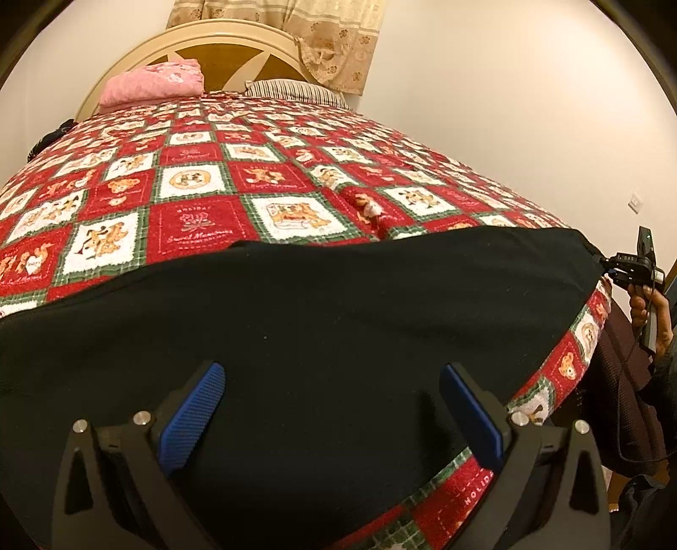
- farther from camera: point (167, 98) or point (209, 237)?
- point (167, 98)
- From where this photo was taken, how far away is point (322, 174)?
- 31.2cm
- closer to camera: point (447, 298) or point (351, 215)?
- point (447, 298)
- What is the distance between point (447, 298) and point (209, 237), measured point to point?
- 17.4cm
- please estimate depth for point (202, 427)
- 7.6cm
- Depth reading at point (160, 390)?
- 8.6cm
